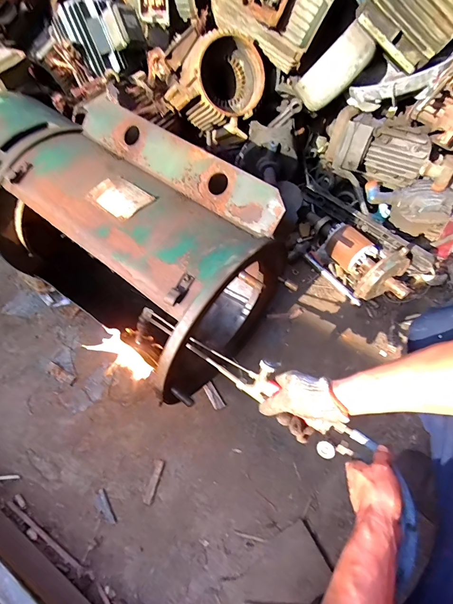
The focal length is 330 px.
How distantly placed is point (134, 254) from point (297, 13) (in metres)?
0.766

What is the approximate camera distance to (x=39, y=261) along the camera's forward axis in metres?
0.783

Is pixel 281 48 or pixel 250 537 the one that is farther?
pixel 281 48

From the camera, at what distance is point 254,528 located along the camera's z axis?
0.694 m

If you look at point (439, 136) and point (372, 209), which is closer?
point (439, 136)

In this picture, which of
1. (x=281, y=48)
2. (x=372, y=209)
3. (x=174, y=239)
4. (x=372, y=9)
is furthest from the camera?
(x=372, y=209)

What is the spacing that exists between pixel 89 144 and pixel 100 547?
0.819 meters

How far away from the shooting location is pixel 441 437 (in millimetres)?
472

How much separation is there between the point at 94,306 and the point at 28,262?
0.631 ft

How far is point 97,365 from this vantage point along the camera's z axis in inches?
33.64

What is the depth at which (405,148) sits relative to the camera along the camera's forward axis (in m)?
0.895

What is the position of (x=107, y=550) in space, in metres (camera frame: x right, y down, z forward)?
(-0.240, 0.501, 0.674)

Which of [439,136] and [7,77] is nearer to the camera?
[439,136]

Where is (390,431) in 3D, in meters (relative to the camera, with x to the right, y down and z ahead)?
(0.382, 0.302, 0.778)

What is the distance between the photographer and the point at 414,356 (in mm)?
460

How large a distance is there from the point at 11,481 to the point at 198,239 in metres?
0.670

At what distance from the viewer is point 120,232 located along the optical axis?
0.559 meters

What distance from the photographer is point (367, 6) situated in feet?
2.593

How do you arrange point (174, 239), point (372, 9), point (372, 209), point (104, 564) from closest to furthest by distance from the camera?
1. point (174, 239)
2. point (104, 564)
3. point (372, 9)
4. point (372, 209)

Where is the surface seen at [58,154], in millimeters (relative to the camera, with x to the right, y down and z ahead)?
(-336, -294, 667)

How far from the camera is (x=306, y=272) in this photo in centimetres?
98.4

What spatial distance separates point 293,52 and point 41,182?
0.726 m

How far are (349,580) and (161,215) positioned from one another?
54.4cm
